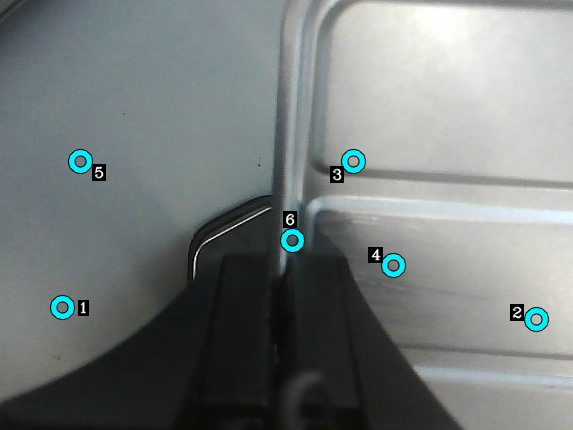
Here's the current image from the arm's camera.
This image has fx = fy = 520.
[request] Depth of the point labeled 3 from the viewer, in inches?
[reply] 5.1 in or so.
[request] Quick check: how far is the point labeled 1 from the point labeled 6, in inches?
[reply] Somewhere around 36.4 in.
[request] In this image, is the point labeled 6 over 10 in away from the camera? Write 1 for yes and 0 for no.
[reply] 0
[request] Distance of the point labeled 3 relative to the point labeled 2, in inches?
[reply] roughly 2.7 in
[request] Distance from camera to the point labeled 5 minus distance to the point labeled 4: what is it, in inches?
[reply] Approximately 30.1 in.
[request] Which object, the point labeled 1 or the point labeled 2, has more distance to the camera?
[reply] The point labeled 1, by depth.
